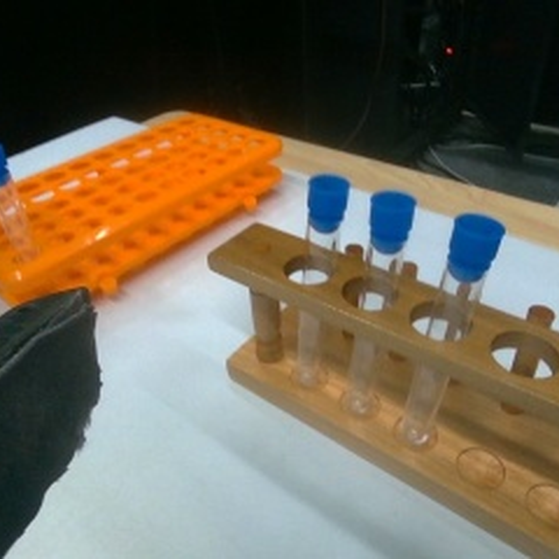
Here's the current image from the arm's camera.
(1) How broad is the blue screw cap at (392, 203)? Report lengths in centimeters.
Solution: I'd say 1.4 cm.
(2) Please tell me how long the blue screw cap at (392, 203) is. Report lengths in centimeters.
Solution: close to 2.2 cm
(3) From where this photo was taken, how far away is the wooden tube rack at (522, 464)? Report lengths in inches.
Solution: 8.4 in.
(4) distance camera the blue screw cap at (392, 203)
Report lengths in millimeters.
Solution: 179 mm from the camera.
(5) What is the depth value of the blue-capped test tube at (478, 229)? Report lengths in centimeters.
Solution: It's about 16.1 cm away.
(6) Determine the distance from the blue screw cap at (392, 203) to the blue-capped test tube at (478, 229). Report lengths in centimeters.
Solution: 3.2 cm
